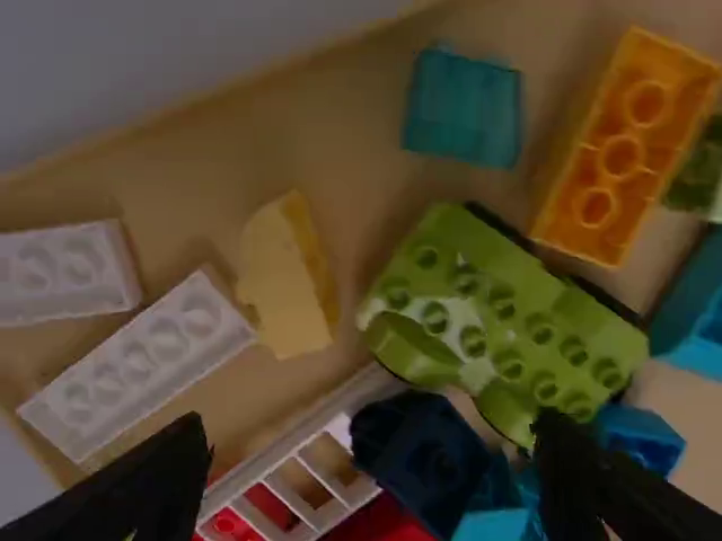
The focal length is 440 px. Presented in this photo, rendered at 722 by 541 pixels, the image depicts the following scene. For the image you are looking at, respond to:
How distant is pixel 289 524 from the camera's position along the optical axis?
0.18 metres

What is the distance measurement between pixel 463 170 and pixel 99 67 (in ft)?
0.41

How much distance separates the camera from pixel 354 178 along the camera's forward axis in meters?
0.15

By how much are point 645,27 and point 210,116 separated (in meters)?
0.14

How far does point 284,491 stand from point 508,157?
0.495 ft

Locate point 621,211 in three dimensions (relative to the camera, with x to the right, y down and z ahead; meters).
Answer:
(0.079, -0.020, 0.139)

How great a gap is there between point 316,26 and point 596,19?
89 mm

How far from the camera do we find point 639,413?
0.569 ft

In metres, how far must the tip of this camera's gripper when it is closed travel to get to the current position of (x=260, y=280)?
0.06

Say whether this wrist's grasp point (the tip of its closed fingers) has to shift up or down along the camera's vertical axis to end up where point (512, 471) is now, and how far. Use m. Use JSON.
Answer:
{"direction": "down", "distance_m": 0.046}

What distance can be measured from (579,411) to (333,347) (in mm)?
93

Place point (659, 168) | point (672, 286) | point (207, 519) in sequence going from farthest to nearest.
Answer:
point (672, 286)
point (659, 168)
point (207, 519)

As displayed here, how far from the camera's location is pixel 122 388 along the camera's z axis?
0.16 m

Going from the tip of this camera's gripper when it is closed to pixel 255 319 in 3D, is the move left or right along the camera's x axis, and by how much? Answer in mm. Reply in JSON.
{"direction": "left", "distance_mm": 42}

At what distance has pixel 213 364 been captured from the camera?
0.538 ft

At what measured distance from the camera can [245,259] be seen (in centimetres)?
13.6

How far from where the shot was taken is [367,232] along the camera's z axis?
0.16m

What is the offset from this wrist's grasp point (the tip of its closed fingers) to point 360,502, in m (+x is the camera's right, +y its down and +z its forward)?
(-0.005, 0.056, 0.079)

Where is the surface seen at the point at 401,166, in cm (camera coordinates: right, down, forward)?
(1.0, -3.7, 15.2)

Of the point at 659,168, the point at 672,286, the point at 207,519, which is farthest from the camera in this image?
the point at 672,286

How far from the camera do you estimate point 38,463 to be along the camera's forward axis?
0.18 meters

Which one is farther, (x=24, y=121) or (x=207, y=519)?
(x=24, y=121)

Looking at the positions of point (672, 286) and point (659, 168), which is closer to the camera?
point (659, 168)

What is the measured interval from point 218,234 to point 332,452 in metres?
0.10

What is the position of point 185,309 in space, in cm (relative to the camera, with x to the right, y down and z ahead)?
(-6.6, 1.2, 15.7)

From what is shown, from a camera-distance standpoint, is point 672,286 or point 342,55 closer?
point 342,55

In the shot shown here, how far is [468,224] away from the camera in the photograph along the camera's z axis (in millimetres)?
139
